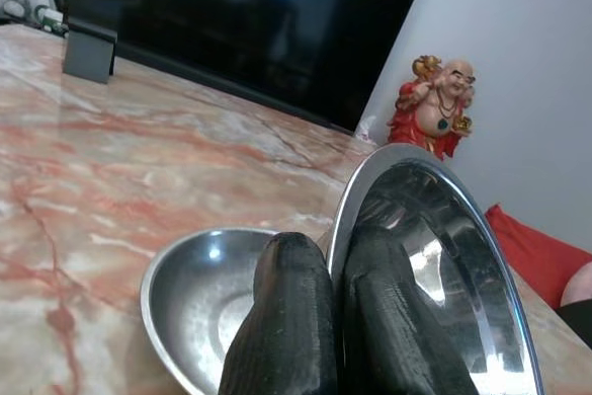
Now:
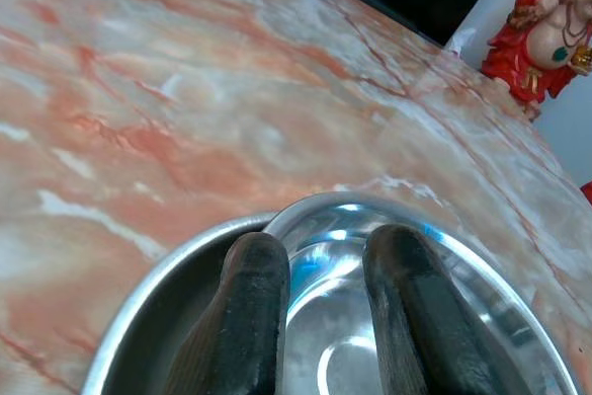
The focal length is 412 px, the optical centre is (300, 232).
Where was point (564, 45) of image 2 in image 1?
[443, 117]
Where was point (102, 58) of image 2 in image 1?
[105, 167]
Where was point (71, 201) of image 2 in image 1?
[107, 237]
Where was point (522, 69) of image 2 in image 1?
[419, 139]
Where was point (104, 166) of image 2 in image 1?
[120, 221]
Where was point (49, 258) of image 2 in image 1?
[103, 262]
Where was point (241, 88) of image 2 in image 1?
[192, 175]
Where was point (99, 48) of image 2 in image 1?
[101, 162]
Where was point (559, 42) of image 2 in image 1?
[438, 115]
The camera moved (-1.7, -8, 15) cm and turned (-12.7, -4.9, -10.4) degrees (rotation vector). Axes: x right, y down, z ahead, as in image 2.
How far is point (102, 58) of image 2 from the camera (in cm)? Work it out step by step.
Same point in image 1: (105, 167)
Lens distortion: small
With the camera's turn undone = (105, 167) rotated by (12.7, 4.9, 10.4) degrees = (158, 40)
Disparity in x = 158 - 102 = 56 px
Pixels from centre = 158 - 300 = -142 px
Depth = (focal length · move right - pixels from centre · move ahead) / disparity = (412 · (-1.7) - (-142) · 15) / 56 = (-700.4 - (-2130)) / 56 = 1429.6 / 56 = 25.5 cm
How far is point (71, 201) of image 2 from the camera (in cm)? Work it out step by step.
Same point in image 1: (107, 237)
Lens distortion: small
With the camera's turn undone = (107, 237) rotated by (12.7, 4.9, 10.4) degrees = (154, 114)
Disparity in y = 114 - 201 = -87 px
Pixels from centre = 114 - 232 = -118 px
Depth = (focal length · move down - pixels from centre · move ahead) / disparity = (412 · (-8) - (-118) · 15) / (-87) = (-3296 - (-1770)) / (-87) = -1526 / (-87) = 17.5 cm
